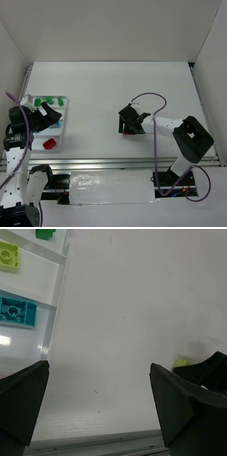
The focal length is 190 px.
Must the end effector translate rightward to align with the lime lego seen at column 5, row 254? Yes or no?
No
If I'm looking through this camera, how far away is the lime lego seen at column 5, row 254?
Around 252 millimeters.
